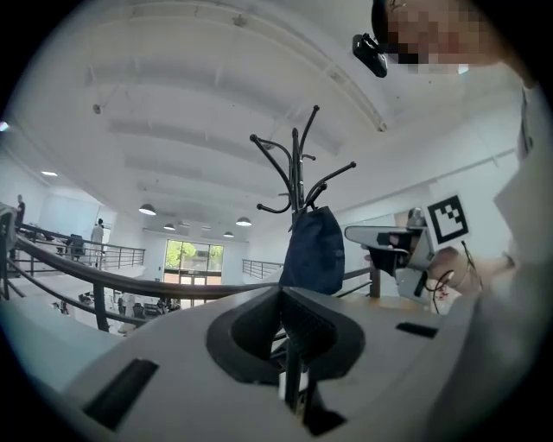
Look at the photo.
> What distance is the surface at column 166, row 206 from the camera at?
451.1 centimeters
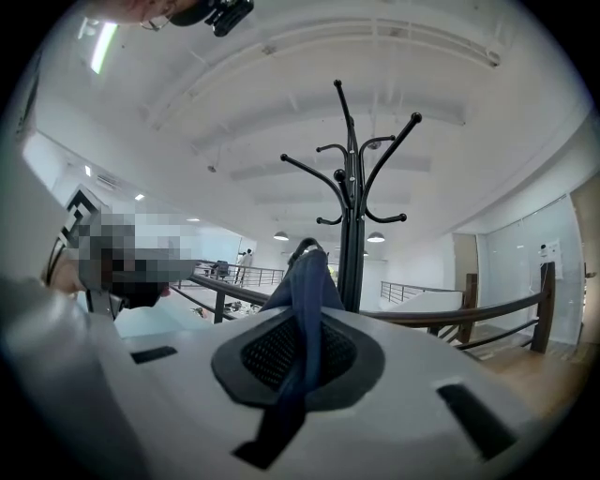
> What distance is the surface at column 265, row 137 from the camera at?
257.0 centimeters
